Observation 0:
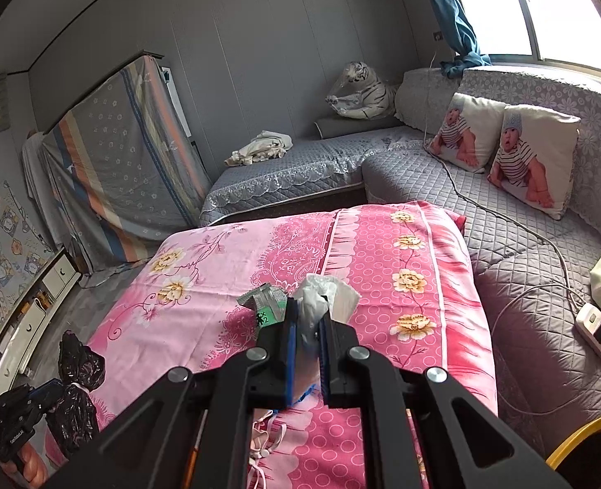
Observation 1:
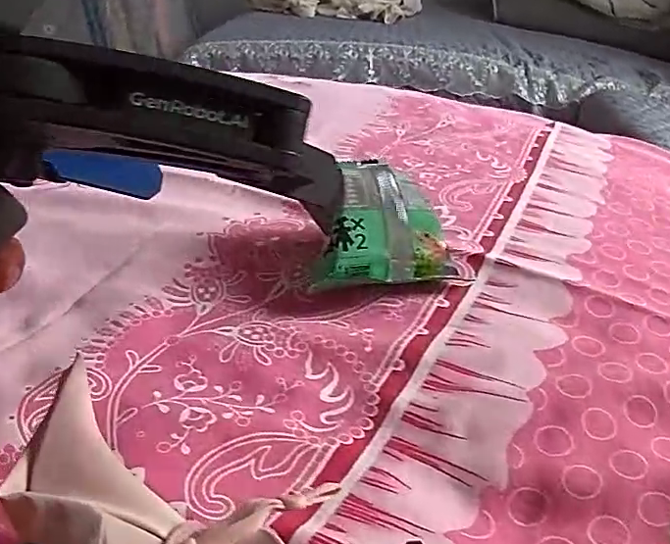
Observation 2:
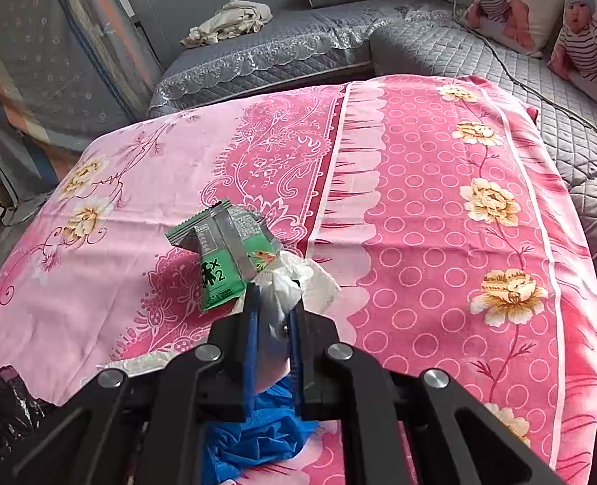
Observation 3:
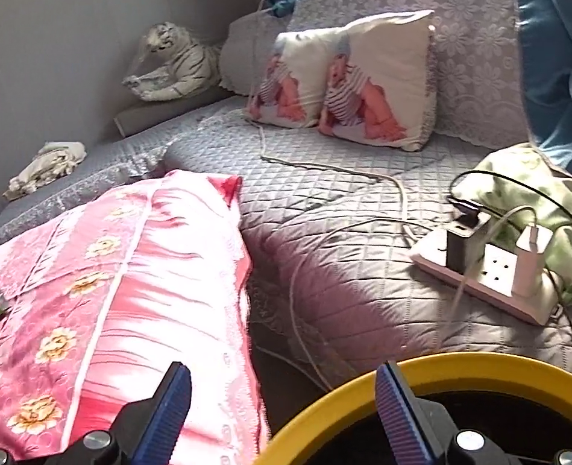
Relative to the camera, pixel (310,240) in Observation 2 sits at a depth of 9.4 in.
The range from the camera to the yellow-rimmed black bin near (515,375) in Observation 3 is 7.8 in.
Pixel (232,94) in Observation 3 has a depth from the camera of 85.8 in.
